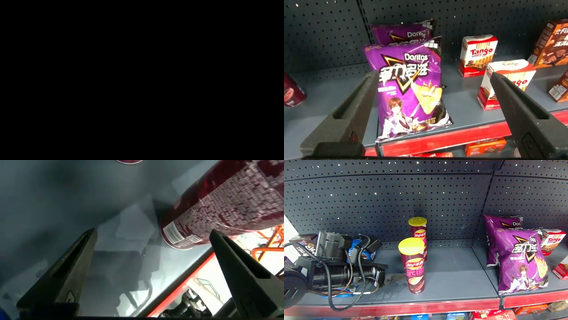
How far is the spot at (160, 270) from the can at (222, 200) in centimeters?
12.4 cm
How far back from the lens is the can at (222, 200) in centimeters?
10.1 cm
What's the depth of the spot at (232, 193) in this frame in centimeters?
9.3 cm
